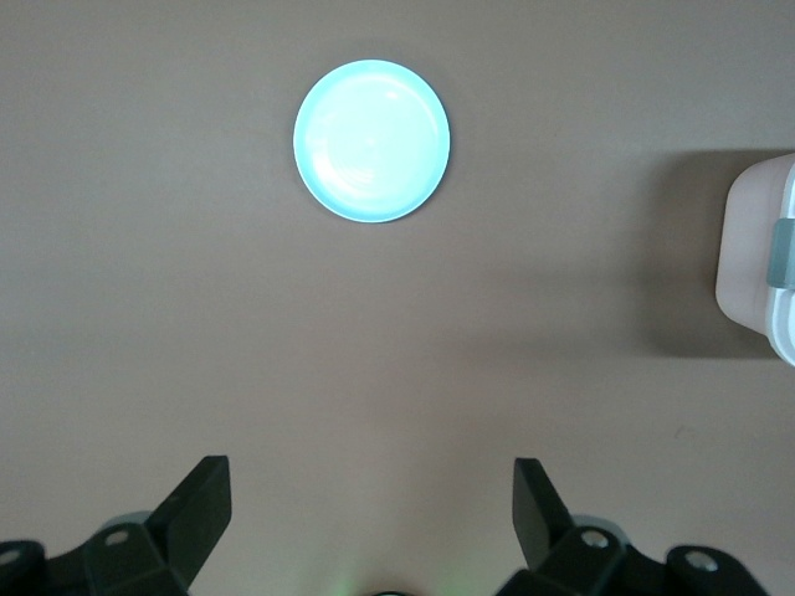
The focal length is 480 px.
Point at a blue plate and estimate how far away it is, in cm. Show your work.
Location: (372, 140)
Edges: (371, 60), (371, 222)
Apparent size = 222 - 60 = 162 px
Real size ~ 18.8 cm
Depth = focal length * real size / apparent size = 480 * 18.8 / 162 = 55.7 cm
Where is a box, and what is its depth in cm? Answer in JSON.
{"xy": [758, 261], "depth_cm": 49.9}
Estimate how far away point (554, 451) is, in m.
0.652
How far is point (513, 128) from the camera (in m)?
0.577
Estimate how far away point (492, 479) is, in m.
0.663
